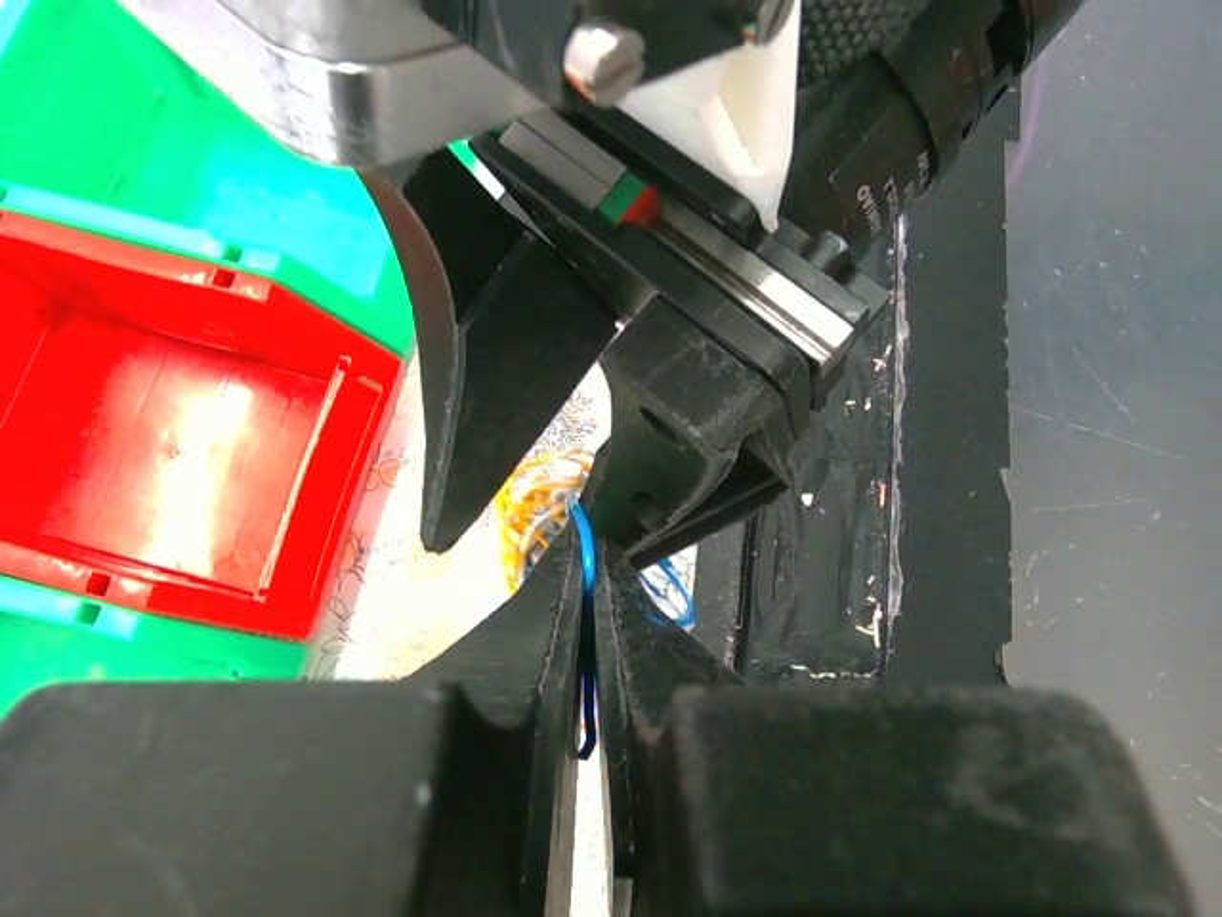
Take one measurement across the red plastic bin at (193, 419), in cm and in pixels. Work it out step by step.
Real span ≈ 12.1 cm
Opposite edges: (122, 605), (208, 264)
Span in pixels = √((208 − 122)² + (605 − 264)²) = 352 px
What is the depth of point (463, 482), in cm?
18.7
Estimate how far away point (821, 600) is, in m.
0.335
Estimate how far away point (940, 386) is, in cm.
35.7
